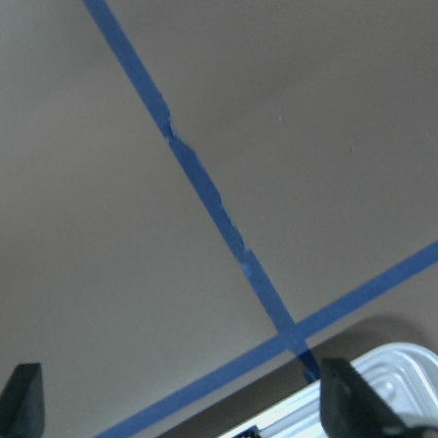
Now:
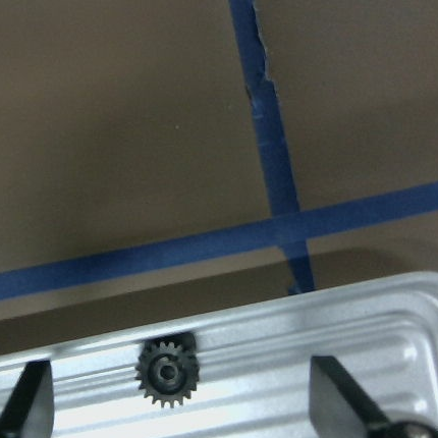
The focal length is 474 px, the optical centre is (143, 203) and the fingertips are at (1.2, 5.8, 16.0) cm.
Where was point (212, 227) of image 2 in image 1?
[243, 351]
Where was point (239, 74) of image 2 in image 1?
[229, 252]
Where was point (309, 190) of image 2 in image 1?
[296, 308]
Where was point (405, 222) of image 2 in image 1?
[363, 309]
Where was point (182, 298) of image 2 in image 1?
[241, 402]
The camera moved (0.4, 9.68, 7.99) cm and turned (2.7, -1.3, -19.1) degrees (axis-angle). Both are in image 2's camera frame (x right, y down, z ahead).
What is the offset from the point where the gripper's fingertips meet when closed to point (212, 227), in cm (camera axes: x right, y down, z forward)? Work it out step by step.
Same point in image 1: (243, 351)
Lens distortion: small
With the camera's turn undone = (243, 351) rotated by (-2.7, 1.3, 19.1) degrees = (197, 403)
Parallax in y = 403 - 227 = 176 px
Pixels from centre = 403 - 203 = 200 px
Depth = (focal length * move down - pixels from centre * move ahead) / parallax = (474 * 9.68 - 200 * 7.99) / 176 = (4588.32 - 1598) / 176 = 2990.32 / 176 = 17.0 cm
Right of the camera = (x - centre x) * depth / focal length = (212 - 143) * 17.0 / 474 = 2.5 cm
Down from the camera = (y - centre y) * depth / focal length = (227 - 203) * 17.0 / 474 = 0.9 cm
Offset = (right, down, depth) - fingertips = (2.5, 0.9, 17.0) - (1.2, 5.8, 16.0) = (1.3, -4.9, 1.0) cm
Would the fingertips close on that exact spot? no
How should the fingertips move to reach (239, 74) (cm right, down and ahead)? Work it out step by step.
Same point in image 1: (229, 252)
Lens distortion: small
With the camera's turn undone = (229, 252) rotated by (-2.7, 1.3, 19.1) degrees = (216, 302)
Parallax in y = 302 - 74 = 228 px
Pixels from centre = 302 - 203 = 99 px
Depth = (focal length * move down - pixels from centre * move ahead) / parallax = (474 * 9.68 - 99 * 7.99) / 228 = (4588.32 - 791.01) / 228 = 3797.31 / 228 = 16.7 cm
Right of the camera = (x - centre x) * depth / focal length = (239 - 143) * 16.7 / 474 = 3.4 cm
Down from the camera = (y - centre y) * depth / focal length = (74 - 203) * 16.7 / 474 = -4.5 cm
Offset = (right, down, depth) - fingertips = (3.4, -4.5, 16.7) - (1.2, 5.8, 16.0) = (2.2, -10.3, 0.7) cm
Would the fingertips close on that exact spot? no
